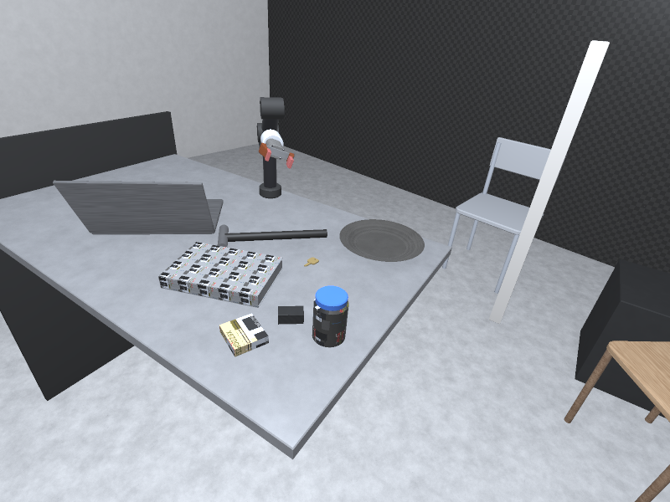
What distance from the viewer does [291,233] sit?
1109 millimetres

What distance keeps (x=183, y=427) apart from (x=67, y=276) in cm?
90.1

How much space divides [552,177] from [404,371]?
1.14 meters

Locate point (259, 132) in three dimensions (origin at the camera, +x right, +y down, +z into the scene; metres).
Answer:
(-0.242, -0.379, 1.213)

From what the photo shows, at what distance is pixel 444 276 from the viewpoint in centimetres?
257.5

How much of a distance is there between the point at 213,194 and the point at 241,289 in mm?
628

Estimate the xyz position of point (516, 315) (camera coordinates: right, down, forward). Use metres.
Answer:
(1.084, 0.388, 2.268)

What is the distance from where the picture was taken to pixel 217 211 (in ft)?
4.01

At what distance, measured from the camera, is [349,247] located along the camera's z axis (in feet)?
3.52

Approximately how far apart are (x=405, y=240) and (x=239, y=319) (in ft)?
1.89

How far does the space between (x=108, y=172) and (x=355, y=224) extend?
1.01 metres

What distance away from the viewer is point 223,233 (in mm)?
1077

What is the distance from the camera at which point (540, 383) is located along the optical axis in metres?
1.84

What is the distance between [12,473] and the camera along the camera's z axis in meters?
1.34

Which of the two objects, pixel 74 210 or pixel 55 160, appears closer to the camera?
pixel 74 210

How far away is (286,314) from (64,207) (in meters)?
0.89

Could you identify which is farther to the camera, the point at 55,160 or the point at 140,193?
the point at 55,160

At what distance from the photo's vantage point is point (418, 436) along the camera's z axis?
5.123ft

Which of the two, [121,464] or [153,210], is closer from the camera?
[153,210]

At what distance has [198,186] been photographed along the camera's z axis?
0.95 metres

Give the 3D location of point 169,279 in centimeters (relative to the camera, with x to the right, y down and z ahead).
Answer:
(-38.0, 6.6, 87.1)
